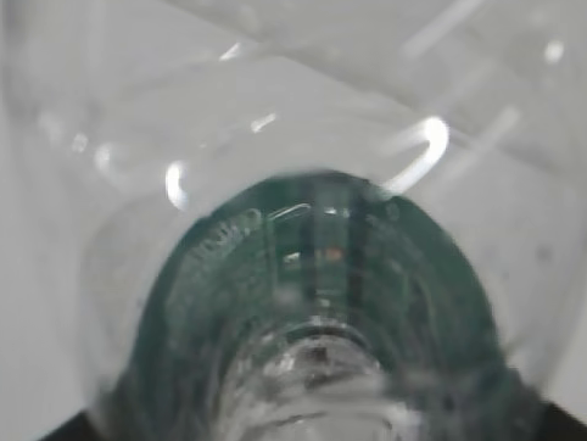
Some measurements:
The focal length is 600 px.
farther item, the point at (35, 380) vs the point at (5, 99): the point at (5, 99)
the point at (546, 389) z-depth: 35cm
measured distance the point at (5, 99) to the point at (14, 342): 18cm
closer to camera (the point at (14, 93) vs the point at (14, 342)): the point at (14, 342)
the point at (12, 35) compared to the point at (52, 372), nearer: the point at (52, 372)
